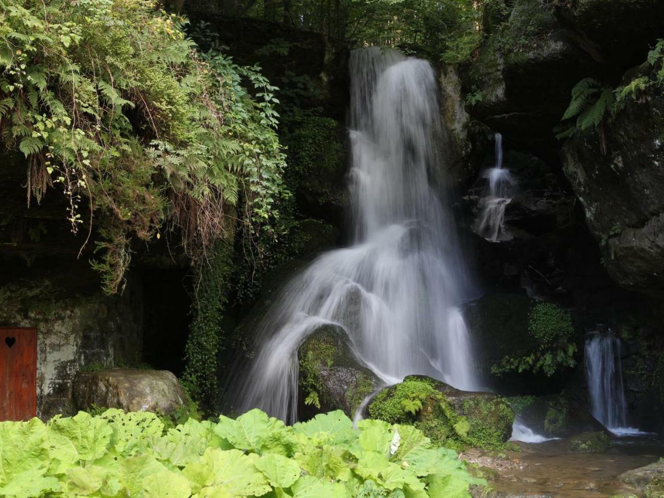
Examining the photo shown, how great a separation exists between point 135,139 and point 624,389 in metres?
9.72

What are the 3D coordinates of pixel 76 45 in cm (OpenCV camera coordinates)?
(-270, -215, 646)

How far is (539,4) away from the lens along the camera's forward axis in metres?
9.40

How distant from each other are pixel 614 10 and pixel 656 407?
22.4ft

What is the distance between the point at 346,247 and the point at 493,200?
3.48m

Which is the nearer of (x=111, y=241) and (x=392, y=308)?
(x=111, y=241)

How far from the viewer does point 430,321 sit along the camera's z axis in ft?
37.5

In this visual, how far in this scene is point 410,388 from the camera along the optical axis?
8.28 metres

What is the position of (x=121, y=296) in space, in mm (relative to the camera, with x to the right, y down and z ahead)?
(-3507, 787, 10190)

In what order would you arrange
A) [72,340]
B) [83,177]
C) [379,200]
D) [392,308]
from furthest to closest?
[379,200] > [392,308] > [72,340] > [83,177]

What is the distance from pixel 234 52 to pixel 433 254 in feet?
21.6

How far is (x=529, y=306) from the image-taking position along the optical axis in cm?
1133

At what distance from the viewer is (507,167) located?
1447 cm

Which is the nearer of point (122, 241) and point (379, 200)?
point (122, 241)

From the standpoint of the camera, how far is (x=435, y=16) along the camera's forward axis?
1498 cm

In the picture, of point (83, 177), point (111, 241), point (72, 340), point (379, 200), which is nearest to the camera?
point (83, 177)

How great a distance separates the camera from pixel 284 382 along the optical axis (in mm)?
9382

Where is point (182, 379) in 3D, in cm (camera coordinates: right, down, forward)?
(-250, 218, 1024)

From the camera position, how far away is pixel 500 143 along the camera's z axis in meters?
14.6

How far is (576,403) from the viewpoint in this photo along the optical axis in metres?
10.6

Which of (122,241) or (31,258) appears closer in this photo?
(122,241)

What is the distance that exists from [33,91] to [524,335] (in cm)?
868

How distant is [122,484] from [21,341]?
24.6 ft
